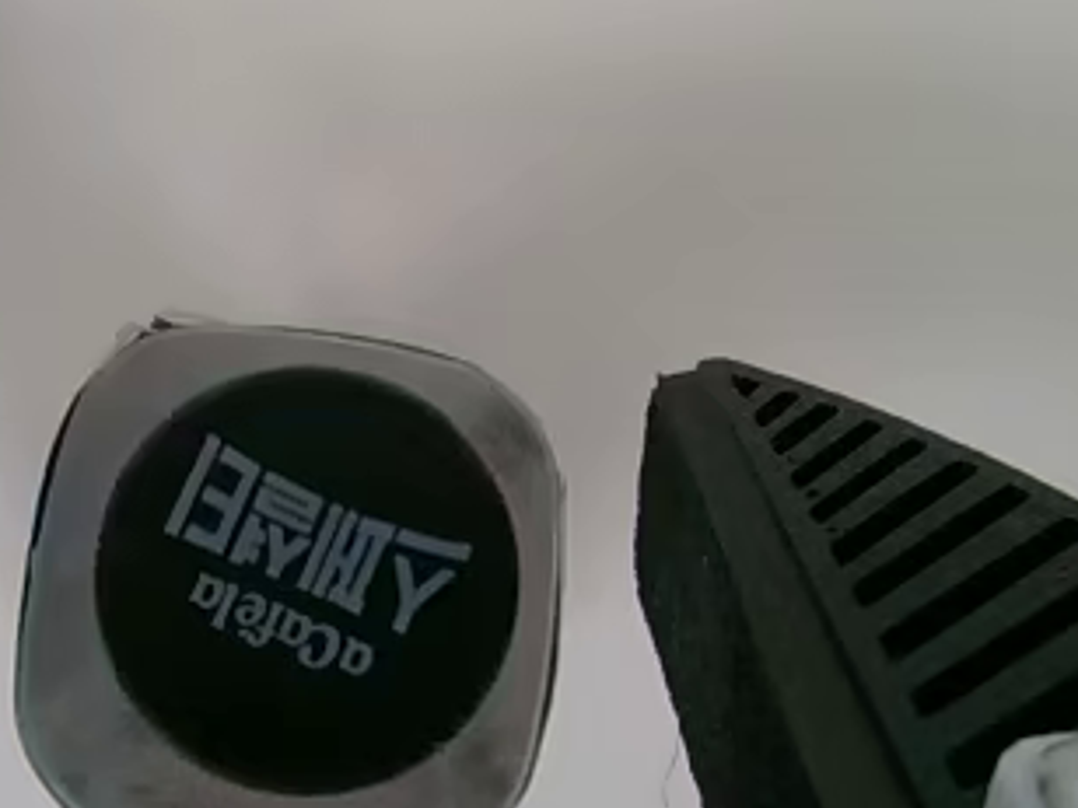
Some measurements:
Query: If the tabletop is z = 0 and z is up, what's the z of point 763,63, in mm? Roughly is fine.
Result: 0
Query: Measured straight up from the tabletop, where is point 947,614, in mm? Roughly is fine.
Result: 205
